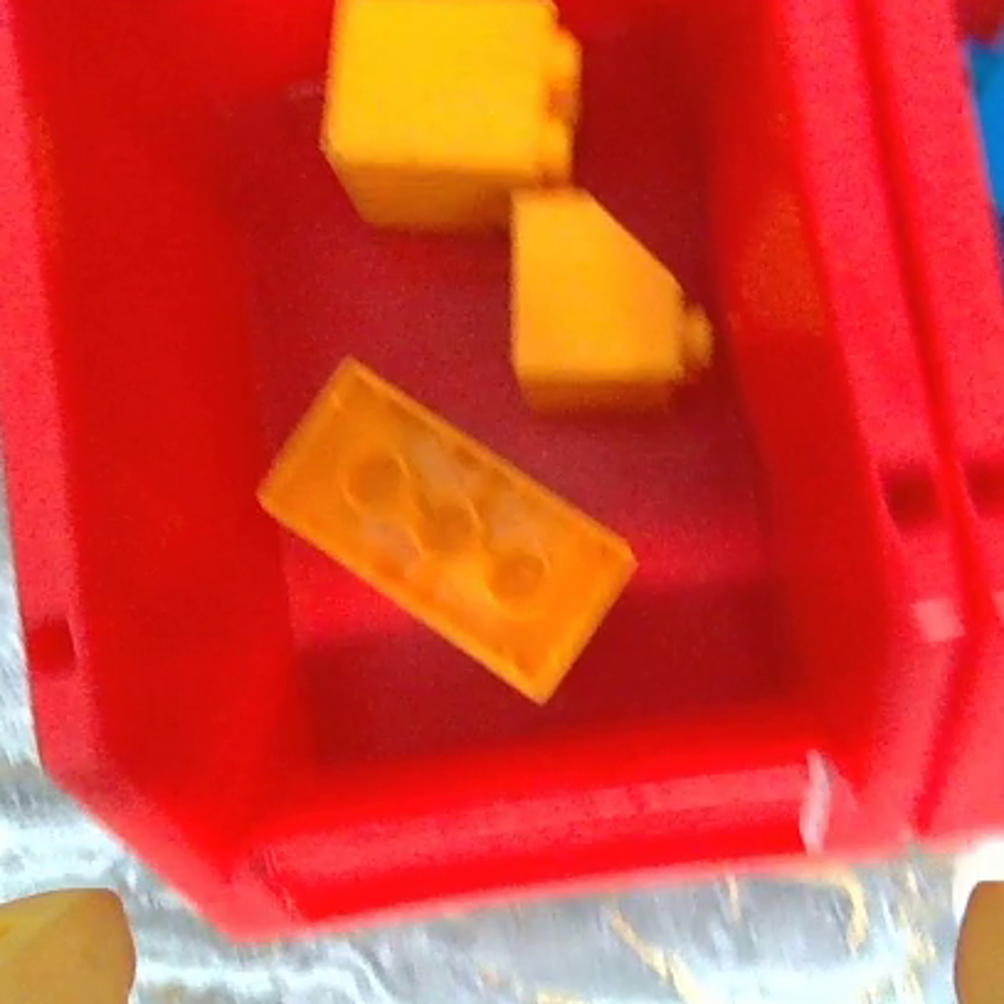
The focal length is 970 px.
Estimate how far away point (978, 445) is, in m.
0.116
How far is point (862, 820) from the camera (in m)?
0.156
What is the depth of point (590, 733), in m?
0.192
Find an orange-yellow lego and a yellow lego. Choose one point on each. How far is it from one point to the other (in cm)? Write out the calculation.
Orange-yellow lego: at (608, 336), depth ≈ 16.8 cm
Yellow lego: at (405, 502), depth ≈ 17.9 cm
Offset in the image plane ≈ 4.6 cm
Depth offset = 17.9 - 16.8 = 1.1 cm
Total distance = √(offset in the image plane² + depth offset²) = √(4.6² + 1.1²) = 4.7 cm
